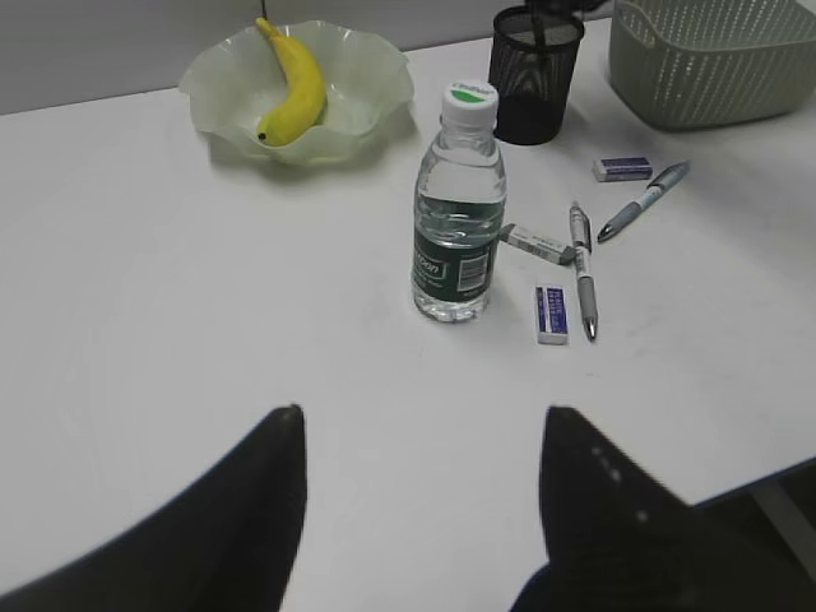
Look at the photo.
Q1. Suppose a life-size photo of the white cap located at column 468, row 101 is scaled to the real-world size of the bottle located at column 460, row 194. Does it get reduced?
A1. No.

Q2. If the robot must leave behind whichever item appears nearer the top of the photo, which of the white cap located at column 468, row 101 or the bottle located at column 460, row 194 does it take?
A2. The bottle.

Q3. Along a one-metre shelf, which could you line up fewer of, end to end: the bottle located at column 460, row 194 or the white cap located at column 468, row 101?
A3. The bottle.

